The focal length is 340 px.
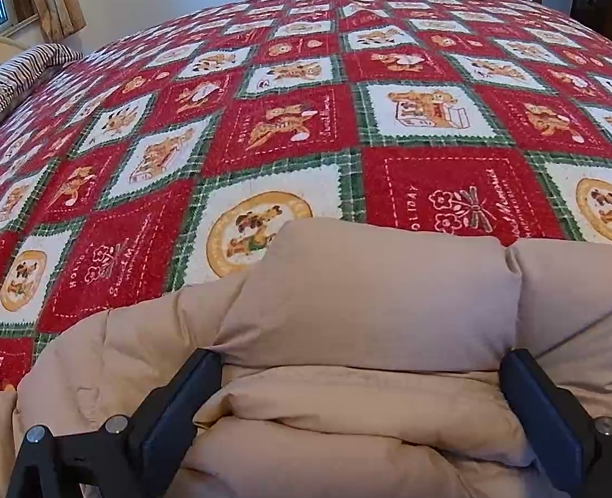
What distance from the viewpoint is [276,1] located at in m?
0.652

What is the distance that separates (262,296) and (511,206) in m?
0.122

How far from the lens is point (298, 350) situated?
0.313 ft

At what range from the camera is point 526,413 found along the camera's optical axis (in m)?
0.070

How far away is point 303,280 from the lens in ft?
0.319

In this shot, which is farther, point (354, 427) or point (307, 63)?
point (307, 63)

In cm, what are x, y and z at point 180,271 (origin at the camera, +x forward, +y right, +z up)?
(15.1, -5.9, -1.0)

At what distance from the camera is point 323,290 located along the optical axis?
95 millimetres

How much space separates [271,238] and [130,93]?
34.0 centimetres

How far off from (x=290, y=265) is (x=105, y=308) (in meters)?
0.112

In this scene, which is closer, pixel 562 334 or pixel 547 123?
pixel 562 334

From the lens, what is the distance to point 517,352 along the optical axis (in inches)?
3.36

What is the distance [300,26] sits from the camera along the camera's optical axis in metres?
0.410

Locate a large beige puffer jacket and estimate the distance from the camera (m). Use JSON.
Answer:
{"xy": [384, 305], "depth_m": 0.091}

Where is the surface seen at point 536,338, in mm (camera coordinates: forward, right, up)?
(87, 73, -29)

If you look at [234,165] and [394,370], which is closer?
[394,370]

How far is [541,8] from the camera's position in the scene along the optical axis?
1.713ft

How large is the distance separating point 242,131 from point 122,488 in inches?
8.37
